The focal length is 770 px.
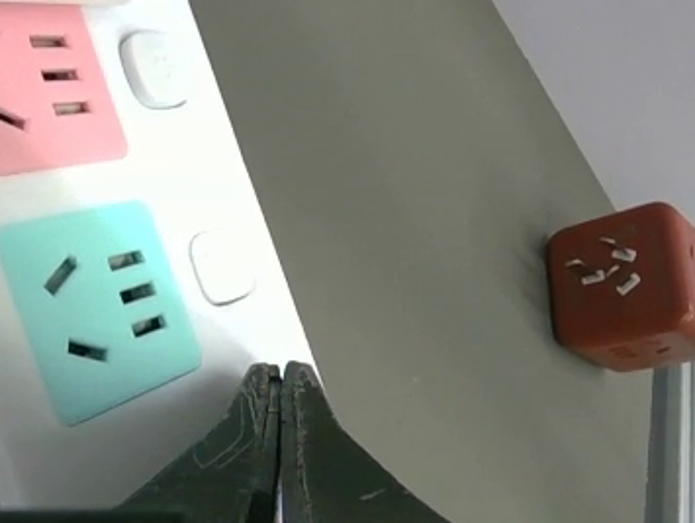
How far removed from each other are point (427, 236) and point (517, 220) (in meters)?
0.08

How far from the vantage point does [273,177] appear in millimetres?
220

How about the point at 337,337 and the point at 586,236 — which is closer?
the point at 337,337

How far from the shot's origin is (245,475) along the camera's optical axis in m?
0.09

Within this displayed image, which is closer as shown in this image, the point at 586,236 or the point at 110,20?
the point at 110,20

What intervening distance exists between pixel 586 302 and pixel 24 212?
0.878 feet

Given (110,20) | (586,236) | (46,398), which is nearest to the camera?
(46,398)

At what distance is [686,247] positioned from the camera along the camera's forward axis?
0.33 metres

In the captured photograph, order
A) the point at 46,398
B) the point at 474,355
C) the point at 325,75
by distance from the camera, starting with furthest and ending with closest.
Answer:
the point at 474,355
the point at 325,75
the point at 46,398

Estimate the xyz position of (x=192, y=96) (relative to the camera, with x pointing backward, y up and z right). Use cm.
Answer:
(-15.8, 3.4, -3.2)

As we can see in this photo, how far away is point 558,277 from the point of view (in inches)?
13.69

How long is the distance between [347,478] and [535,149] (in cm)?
31.7

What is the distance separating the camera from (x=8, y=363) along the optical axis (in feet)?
0.36

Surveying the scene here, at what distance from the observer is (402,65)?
297 millimetres

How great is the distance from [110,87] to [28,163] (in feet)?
0.09

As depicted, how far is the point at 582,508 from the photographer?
0.32 meters

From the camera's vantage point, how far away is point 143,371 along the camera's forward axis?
13.0cm

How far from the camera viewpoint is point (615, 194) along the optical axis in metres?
0.52

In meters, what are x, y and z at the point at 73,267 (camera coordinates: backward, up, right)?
(-0.123, -0.001, -0.046)

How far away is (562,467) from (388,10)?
196mm

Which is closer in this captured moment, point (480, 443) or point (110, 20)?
point (110, 20)

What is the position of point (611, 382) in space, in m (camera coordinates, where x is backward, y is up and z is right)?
(-0.384, -0.059, 0.128)

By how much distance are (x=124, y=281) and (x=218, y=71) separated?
0.326ft
